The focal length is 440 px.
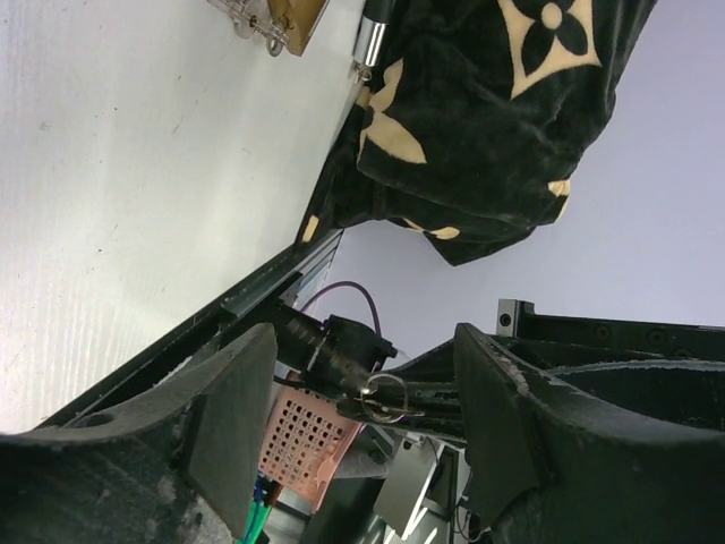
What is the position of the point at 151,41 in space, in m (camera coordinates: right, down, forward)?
(-0.086, -0.091, 0.173)

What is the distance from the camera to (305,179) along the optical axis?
0.451 meters

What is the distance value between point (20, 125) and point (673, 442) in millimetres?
180

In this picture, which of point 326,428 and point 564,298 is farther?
point 326,428

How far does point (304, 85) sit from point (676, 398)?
30.9 centimetres

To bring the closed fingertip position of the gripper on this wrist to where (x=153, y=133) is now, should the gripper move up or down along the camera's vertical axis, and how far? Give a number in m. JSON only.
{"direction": "up", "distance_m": 0.082}

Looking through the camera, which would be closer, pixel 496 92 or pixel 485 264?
pixel 496 92

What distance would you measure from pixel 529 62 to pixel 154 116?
0.377 m

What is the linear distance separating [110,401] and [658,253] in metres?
0.749

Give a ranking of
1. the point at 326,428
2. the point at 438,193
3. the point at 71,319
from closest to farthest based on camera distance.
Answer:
1. the point at 71,319
2. the point at 438,193
3. the point at 326,428

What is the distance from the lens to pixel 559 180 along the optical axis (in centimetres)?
54.6

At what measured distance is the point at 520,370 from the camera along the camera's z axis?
9.9 cm

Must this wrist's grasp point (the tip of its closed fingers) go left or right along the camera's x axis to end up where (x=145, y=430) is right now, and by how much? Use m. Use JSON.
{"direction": "left", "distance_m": 0.030}

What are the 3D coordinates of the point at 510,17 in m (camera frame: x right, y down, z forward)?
(0.133, -0.240, 0.414)

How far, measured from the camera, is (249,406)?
10.4 cm

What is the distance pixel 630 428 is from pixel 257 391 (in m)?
0.082

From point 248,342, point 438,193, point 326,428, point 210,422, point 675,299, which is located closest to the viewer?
point 210,422

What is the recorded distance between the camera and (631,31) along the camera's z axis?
0.455 m

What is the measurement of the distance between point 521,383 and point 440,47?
433 millimetres

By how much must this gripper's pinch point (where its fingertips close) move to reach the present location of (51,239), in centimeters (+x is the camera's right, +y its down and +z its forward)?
(-12.1, -3.1, 2.0)

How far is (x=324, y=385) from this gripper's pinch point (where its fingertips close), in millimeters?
334

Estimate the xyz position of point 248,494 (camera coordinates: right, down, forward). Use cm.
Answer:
(-2.8, 5.2, 10.3)

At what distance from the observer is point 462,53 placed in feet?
1.445

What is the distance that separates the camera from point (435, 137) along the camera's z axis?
1.532 feet

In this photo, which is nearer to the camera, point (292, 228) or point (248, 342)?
point (248, 342)

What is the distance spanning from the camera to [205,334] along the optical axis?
0.378 metres

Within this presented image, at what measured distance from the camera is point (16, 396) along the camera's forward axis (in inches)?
7.50
